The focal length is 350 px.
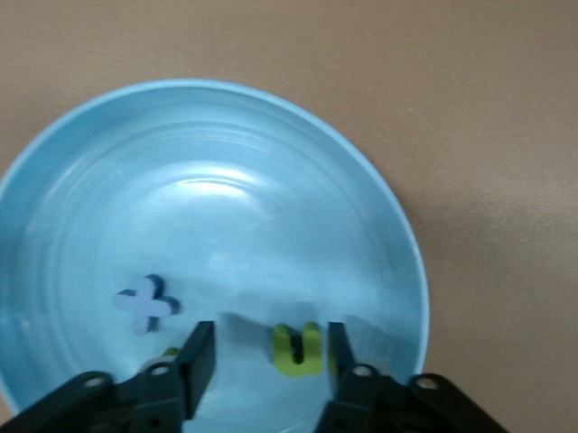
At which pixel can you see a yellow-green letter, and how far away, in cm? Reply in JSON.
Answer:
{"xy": [299, 369], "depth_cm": 16.4}

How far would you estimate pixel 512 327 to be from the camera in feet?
0.549

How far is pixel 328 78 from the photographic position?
15.8cm

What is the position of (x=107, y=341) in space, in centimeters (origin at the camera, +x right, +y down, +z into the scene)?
(-9.5, 6.3, 17.9)

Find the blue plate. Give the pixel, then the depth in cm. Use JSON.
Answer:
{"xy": [298, 171], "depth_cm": 15.6}

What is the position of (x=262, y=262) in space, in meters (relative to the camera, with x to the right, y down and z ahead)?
(-0.014, 0.020, 0.168)

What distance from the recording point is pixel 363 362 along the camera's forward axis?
0.403 feet

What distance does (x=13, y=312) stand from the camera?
0.543 feet

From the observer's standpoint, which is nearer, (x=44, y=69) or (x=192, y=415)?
(x=192, y=415)

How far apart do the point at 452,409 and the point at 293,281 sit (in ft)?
0.288

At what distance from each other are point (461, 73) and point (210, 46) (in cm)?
11.4

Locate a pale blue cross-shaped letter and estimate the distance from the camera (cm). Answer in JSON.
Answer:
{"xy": [143, 302], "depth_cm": 16.6}

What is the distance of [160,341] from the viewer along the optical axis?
17.7cm

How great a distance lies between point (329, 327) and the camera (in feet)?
0.500

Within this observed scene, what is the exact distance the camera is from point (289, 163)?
0.156 m

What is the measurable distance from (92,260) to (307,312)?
0.358ft

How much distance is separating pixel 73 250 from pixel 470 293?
0.637 ft

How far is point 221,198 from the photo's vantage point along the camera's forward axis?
16.5 cm
